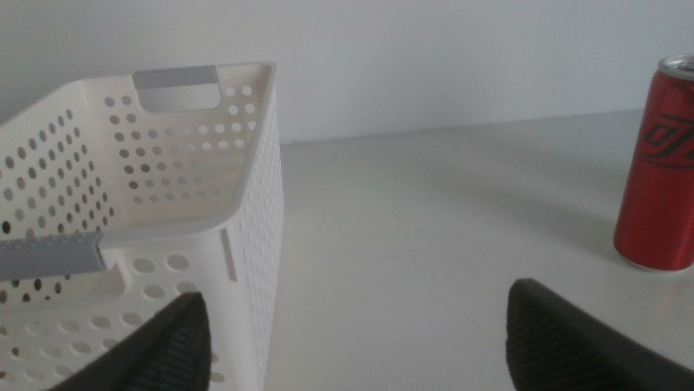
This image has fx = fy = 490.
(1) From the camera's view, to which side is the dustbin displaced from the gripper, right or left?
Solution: Left.
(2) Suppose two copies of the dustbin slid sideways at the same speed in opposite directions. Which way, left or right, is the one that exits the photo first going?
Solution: Left.
